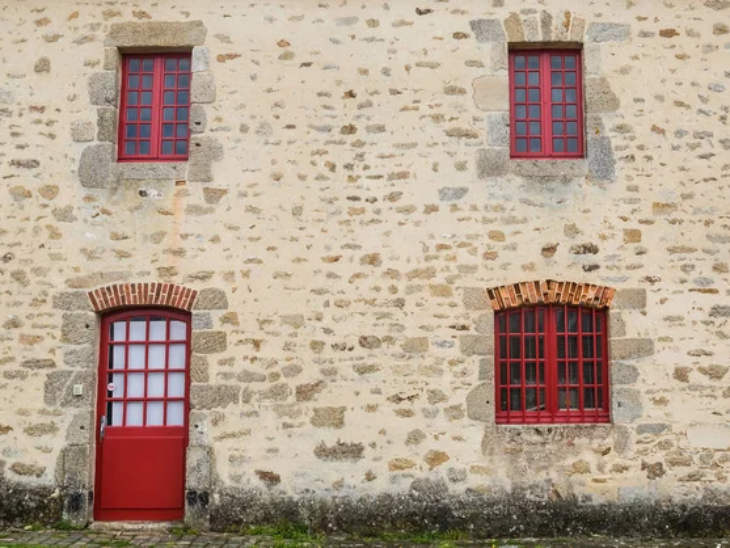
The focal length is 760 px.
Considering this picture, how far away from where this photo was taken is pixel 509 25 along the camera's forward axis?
23.9 feet

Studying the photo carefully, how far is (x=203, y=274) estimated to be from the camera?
23.2ft

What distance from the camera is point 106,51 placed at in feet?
23.9

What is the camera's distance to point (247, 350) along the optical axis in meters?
6.97

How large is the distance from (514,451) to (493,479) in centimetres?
31

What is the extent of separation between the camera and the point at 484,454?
6.84 metres

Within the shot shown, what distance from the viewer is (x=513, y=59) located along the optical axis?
7427 mm

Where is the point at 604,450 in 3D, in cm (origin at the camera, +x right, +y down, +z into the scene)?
(217, 159, 685)

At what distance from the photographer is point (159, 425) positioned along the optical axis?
706 cm

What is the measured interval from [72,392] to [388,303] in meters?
3.02

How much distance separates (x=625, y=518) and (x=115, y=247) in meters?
5.27

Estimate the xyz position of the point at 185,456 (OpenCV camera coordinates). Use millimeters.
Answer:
(-1653, 1683, 6959)

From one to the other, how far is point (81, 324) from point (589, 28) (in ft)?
18.3

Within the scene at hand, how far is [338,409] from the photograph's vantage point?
22.6 feet

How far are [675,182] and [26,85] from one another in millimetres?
6255

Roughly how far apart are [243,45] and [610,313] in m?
4.31

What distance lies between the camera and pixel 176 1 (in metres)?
7.39

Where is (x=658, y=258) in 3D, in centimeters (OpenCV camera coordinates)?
(273, -14, 706)
